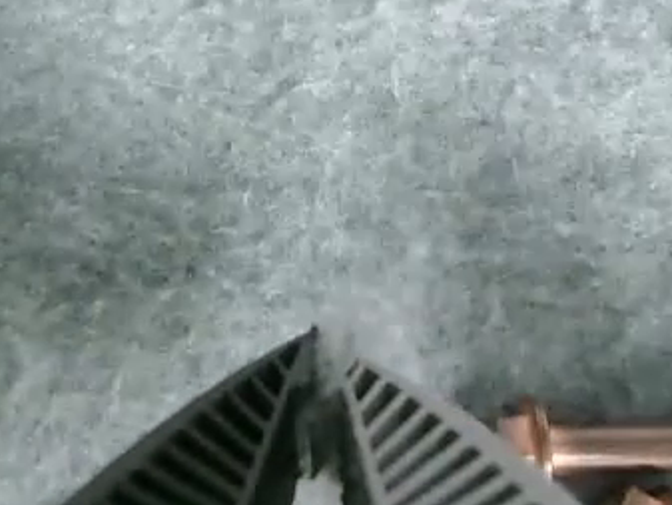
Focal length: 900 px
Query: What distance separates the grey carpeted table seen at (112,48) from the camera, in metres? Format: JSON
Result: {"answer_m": 0.197}
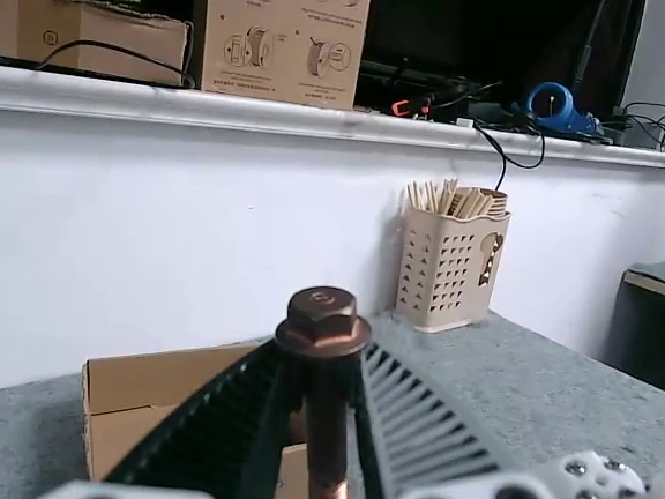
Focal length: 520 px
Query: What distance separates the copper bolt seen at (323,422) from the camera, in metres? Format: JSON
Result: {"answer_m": 0.121}
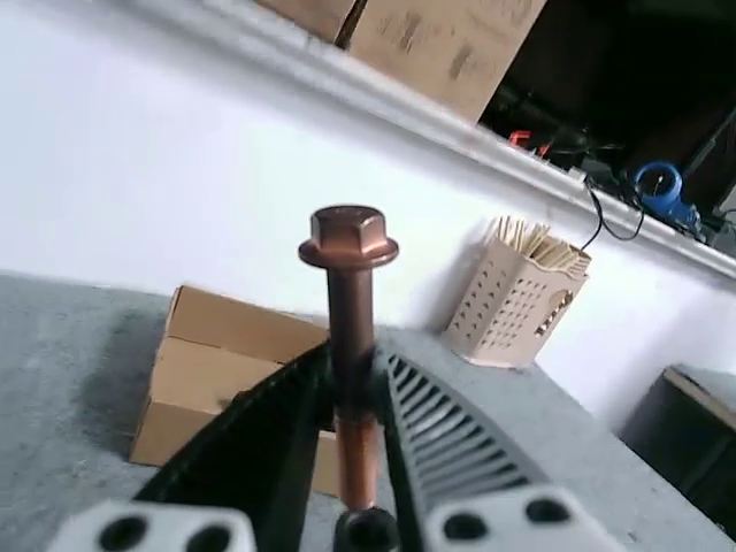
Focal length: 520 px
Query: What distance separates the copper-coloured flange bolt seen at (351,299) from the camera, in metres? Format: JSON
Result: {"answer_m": 0.115}
